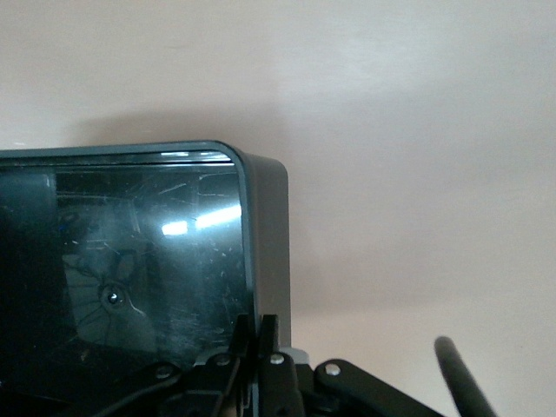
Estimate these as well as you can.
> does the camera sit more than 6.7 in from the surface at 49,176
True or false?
true
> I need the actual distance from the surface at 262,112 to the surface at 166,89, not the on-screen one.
roughly 4.1 in
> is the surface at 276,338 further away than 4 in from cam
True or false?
true
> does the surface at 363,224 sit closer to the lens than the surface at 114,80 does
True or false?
false
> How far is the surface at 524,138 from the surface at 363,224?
roughly 8.0 in
